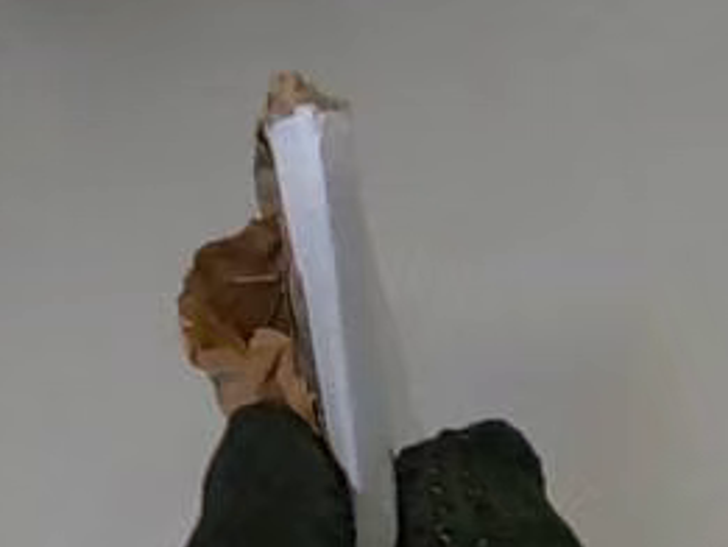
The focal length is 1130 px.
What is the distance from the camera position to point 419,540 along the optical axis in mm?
82

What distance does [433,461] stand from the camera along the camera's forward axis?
9.2cm

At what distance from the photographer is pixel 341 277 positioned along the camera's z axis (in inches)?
3.43

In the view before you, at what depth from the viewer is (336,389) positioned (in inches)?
3.21

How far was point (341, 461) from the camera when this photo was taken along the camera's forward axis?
82 millimetres

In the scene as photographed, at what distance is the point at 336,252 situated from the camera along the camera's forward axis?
0.288ft

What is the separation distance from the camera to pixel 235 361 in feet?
0.30

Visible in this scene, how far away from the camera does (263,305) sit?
92mm

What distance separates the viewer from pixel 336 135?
0.10m
